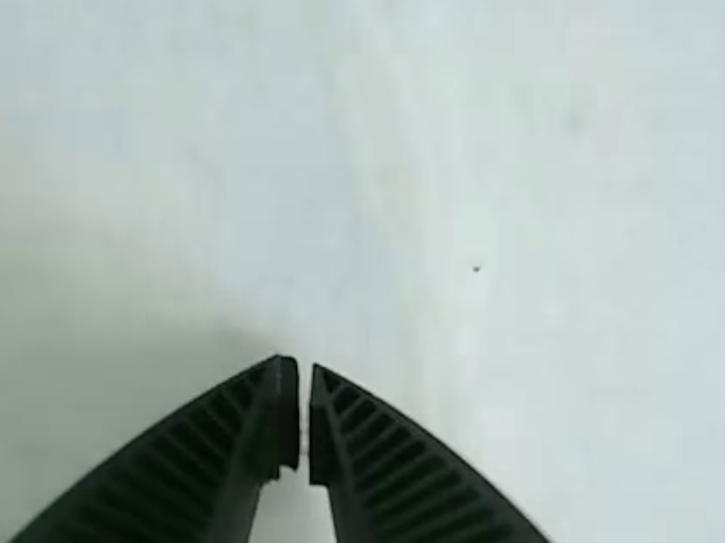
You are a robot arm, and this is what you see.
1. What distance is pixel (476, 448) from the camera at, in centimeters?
13.6 centimeters
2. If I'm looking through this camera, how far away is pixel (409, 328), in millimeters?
133 millimeters
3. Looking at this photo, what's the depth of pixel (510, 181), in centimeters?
13.4 centimeters
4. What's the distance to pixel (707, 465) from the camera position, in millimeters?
140 millimeters
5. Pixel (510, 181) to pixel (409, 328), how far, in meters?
0.031 meters
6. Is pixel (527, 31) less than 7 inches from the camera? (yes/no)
yes
